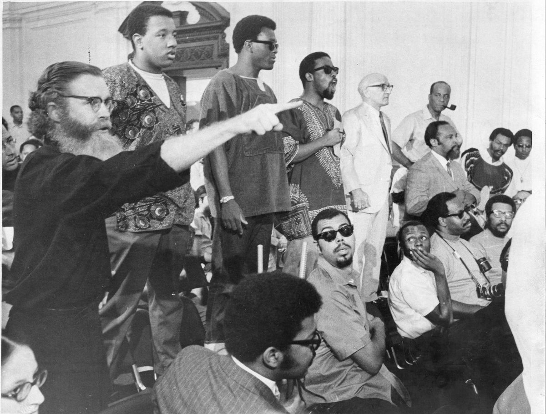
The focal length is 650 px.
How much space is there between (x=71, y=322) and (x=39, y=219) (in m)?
0.56

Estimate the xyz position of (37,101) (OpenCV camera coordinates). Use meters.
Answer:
(-1.24, -0.56, 3.44)

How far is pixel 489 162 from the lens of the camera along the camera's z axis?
3.86 metres

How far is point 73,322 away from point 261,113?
58.3 inches

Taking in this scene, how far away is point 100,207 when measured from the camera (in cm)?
326

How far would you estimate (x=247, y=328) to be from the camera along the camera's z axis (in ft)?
8.82

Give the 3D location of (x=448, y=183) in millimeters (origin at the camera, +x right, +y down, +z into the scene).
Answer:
(1039, -138, 3842)

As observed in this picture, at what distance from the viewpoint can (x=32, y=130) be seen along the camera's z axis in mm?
3443

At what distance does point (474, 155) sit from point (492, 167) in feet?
0.45

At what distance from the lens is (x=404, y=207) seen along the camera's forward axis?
12.6ft

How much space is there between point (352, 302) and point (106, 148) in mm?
1509

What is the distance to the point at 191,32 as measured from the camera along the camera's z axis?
11.6 feet

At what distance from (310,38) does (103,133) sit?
4.09 ft

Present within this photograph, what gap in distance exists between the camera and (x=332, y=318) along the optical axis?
329 cm

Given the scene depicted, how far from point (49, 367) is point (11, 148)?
1.21 metres

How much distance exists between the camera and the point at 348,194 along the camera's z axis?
12.3 ft

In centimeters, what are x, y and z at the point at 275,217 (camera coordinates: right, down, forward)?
(2, 6, 361)

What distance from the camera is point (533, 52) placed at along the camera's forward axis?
371cm
